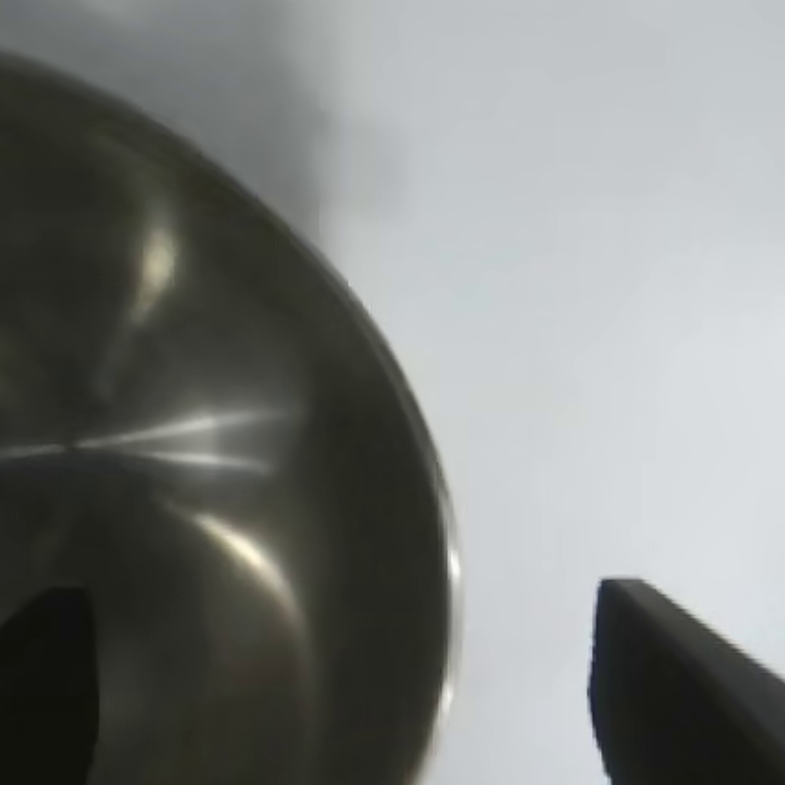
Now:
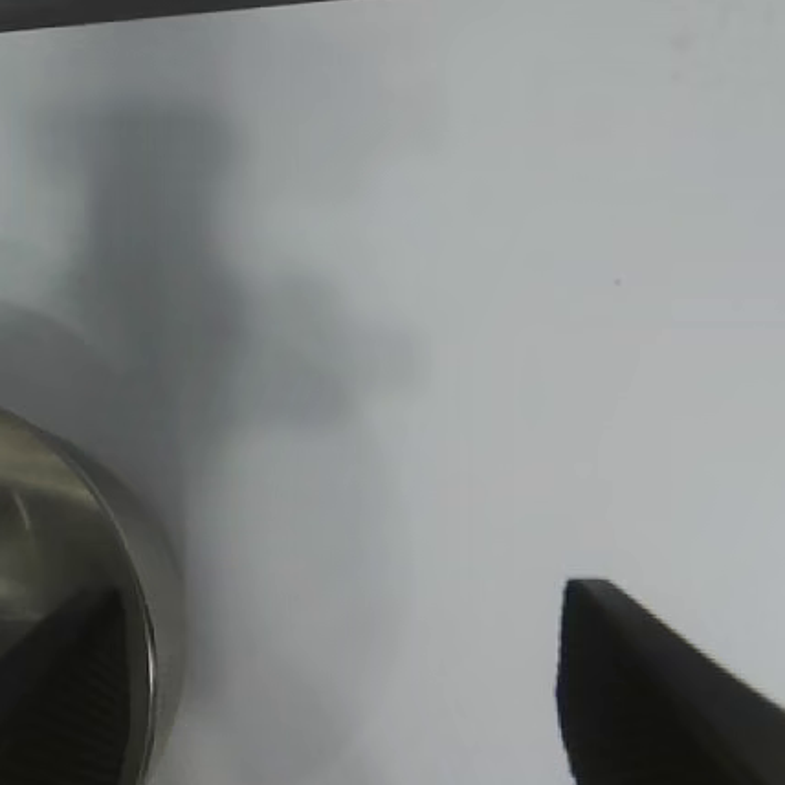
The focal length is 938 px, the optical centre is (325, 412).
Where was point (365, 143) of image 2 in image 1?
out of view
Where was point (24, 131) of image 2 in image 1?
out of view
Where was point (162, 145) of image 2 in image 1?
out of view
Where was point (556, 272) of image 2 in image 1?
out of view
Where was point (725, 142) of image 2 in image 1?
out of view
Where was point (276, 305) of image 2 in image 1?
out of view
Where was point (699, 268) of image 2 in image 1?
out of view
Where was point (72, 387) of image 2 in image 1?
out of view
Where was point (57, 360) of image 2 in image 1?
out of view
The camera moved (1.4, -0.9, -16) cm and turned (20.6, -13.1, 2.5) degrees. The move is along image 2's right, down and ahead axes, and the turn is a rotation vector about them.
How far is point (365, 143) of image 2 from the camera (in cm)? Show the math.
In image 1: out of view, so can't triangulate
Depth ≈ 44.1 cm
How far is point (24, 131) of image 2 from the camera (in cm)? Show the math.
In image 1: out of view, so can't triangulate
Depth ≈ 48.7 cm
